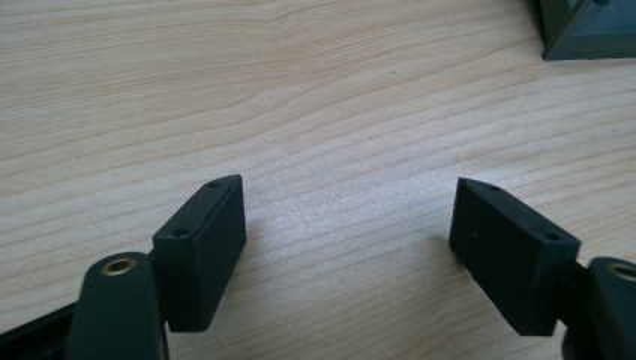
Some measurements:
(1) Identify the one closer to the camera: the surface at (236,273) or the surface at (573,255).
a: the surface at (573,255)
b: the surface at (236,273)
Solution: a
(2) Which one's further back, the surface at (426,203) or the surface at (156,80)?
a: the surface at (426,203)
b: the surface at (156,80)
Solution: b
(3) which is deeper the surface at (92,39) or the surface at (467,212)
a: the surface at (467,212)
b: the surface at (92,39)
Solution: b
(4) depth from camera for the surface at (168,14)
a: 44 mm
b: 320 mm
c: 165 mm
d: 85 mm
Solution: c
